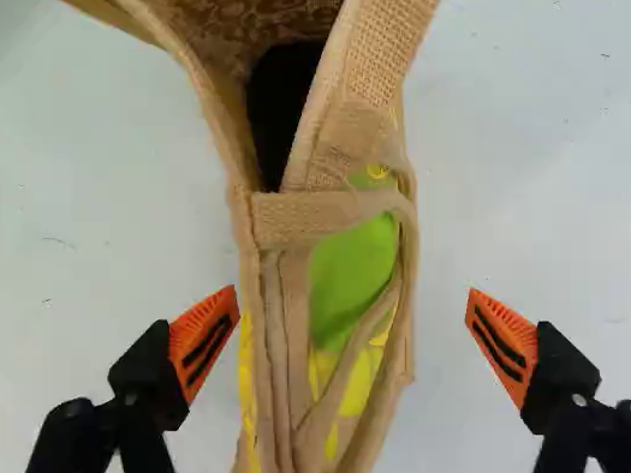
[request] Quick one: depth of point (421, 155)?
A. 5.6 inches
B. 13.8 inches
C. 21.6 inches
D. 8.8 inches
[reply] B. 13.8 inches
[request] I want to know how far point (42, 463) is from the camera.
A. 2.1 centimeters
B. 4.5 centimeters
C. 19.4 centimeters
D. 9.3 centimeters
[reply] D. 9.3 centimeters
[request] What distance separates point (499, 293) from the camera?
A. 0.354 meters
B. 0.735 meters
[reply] A. 0.354 meters
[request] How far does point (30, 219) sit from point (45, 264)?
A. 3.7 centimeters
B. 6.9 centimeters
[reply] B. 6.9 centimeters
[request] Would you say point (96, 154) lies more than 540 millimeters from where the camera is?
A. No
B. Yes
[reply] A. No
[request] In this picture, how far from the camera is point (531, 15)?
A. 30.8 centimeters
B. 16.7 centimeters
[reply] A. 30.8 centimeters
